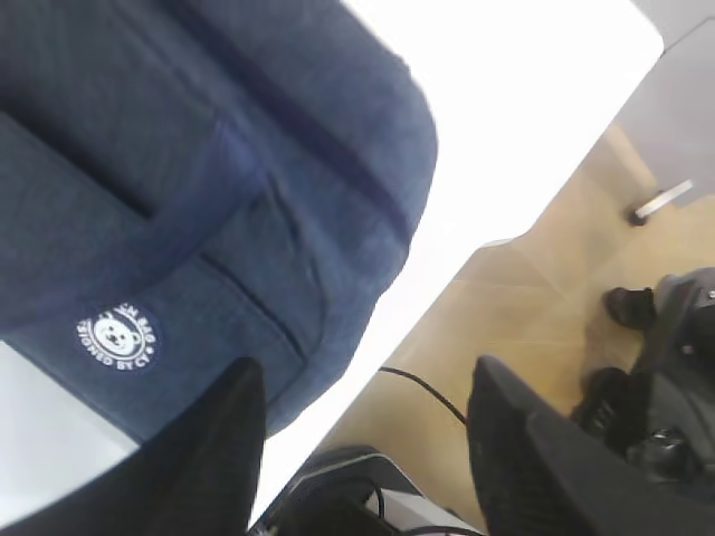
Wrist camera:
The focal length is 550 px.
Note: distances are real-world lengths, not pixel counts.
**Question:** Calculate the distance from point (498, 306) to point (453, 79).
**Answer:** About 88.7 centimeters.

**Question:** Does point (453, 79) fall at a range of less than 28 centimeters from the camera?
**Answer:** No.

**Question:** does point (498, 306) sit further than 200 centimeters away from the lens
**Answer:** No.

**Question:** What is the distance between the camera and point (241, 478)?
**Answer:** About 10.0 centimeters.

**Question:** Please compute the straight-line distance between point (560, 475) and point (50, 440).
**Answer:** About 27.7 centimeters.

**Question:** what is distance between point (654, 171) and point (241, 478)
**Answer:** About 163.7 centimeters.

**Question:** Work out which of point (560, 475) and point (654, 171) is closer to the camera.
**Answer:** Point (560, 475).

